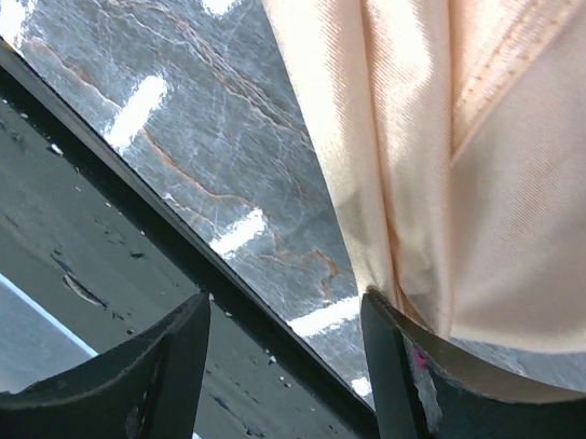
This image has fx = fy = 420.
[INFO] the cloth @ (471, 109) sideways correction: right by 2 in
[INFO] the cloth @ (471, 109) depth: 4 in
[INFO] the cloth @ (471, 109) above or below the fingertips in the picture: above
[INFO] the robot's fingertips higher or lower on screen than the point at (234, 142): lower
